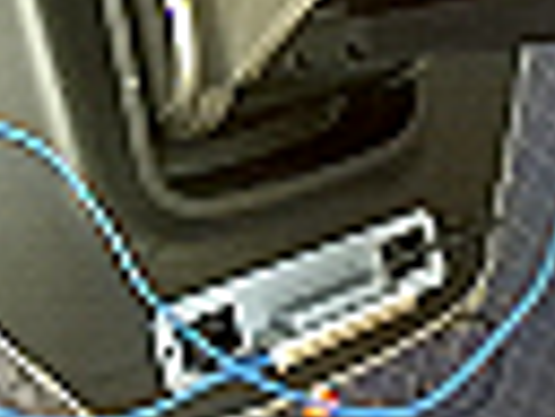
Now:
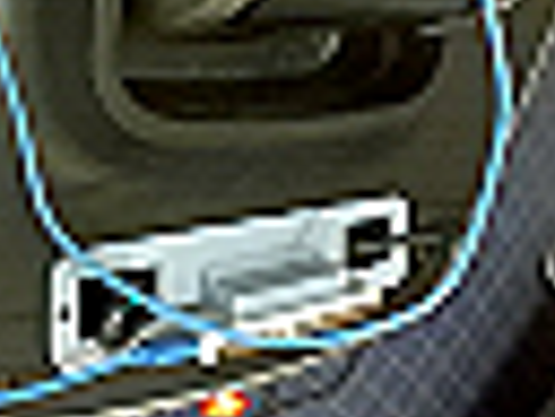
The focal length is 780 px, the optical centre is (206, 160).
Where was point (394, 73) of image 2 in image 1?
[382, 117]
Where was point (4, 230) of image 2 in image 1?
[112, 302]
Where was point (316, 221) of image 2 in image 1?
[354, 245]
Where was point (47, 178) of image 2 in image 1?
[137, 259]
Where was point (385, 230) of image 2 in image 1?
[419, 240]
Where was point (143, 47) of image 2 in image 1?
[185, 151]
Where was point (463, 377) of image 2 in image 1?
out of view
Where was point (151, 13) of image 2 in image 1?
[170, 131]
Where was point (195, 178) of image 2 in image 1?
[242, 235]
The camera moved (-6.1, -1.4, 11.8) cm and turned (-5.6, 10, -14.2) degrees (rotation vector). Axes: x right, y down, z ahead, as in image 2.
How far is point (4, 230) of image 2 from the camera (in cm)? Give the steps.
Same point in image 1: (112, 302)
Lens distortion: small
With the camera's turn undone = (112, 302) rotated by (5.6, -10, 14.2) degrees = (-51, 184)
Shift in x = -51 - 4 = -55 px
Pixels from centre = -51 - 206 = -257 px
Depth = (focal length · move right - pixels from centre · move ahead) / shift = (780 · (-6.1) - (-257) · 11.8) / (-55) = (-4758 - (-3032.6)) / (-55) = -1725.4 / (-55) = 31.4 cm
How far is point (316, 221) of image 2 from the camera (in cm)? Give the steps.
Same point in image 1: (354, 245)
Lens distortion: small
With the camera's turn undone = (354, 245) rotated by (5.6, -10, 14.2) degrees = (201, 185)
Shift in x = 201 - 316 = -115 px
Pixels from centre = 201 - 206 = -5 px
Depth = (focal length · move right - pixels from centre · move ahead) / shift = (780 · (-6.1) - (-5) · 11.8) / (-115) = (-4758 - (-59)) / (-115) = -4699 / (-115) = 40.9 cm
